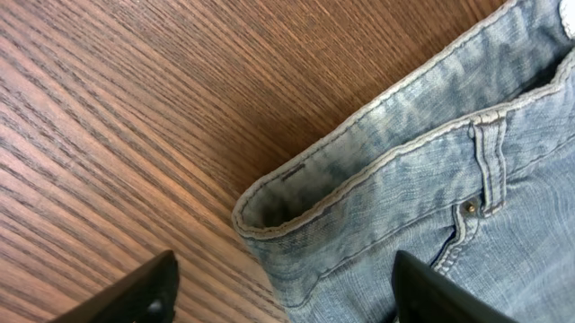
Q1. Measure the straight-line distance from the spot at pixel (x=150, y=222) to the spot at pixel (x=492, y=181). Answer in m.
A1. 0.15 m

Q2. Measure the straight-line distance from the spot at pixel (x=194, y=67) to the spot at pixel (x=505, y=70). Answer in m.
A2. 0.13 m

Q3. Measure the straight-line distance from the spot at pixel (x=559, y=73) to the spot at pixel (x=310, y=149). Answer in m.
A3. 0.11 m

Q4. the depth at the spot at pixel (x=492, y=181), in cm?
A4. 13 cm

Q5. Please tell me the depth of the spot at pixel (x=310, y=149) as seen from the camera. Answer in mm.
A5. 120 mm

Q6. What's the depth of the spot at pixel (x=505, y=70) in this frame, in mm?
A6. 123 mm

